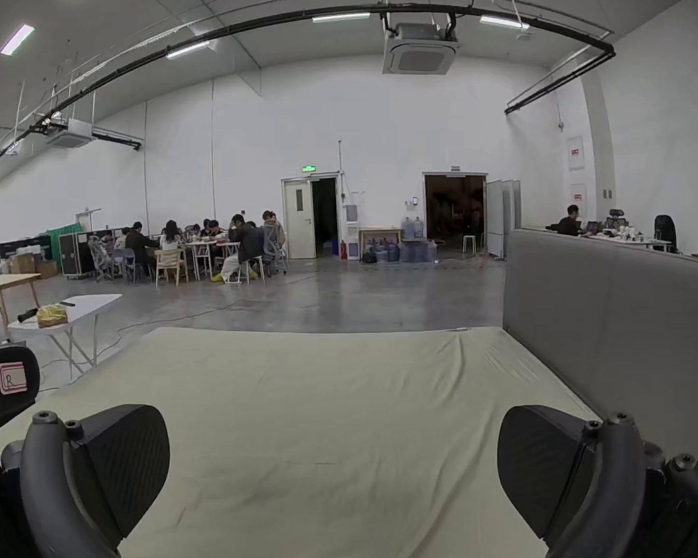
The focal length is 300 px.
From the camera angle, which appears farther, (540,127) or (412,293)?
(540,127)

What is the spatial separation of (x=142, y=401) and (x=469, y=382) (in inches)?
46.66

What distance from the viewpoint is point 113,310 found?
3401mm

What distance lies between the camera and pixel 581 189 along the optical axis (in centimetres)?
579.7

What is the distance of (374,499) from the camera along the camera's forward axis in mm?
539

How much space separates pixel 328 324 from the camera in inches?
122.44

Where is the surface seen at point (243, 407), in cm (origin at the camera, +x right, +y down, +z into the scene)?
(-34.4, 43.1, 87.9)

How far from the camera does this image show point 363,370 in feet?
3.70

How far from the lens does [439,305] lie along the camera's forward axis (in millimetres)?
3635

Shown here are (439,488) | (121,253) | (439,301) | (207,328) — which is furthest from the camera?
(121,253)

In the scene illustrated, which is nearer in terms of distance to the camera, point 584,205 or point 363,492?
point 363,492

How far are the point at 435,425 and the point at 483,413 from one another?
16.1cm

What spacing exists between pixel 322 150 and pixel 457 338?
6533mm

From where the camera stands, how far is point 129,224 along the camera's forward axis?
742.8 cm

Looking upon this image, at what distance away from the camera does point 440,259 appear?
677.1 centimetres

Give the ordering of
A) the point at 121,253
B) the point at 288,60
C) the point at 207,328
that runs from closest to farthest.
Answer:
the point at 207,328 → the point at 121,253 → the point at 288,60

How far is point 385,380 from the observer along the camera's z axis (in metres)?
1.05

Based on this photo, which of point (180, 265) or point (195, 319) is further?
point (180, 265)

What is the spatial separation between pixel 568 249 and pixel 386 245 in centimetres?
575.2

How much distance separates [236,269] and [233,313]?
188.0 centimetres

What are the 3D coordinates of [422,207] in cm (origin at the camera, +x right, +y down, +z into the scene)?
(181.1, -174.9, 697.6)

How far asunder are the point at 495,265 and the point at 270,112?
21.509ft

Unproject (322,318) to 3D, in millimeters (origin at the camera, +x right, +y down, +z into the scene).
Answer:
(-296, 443, 3301)
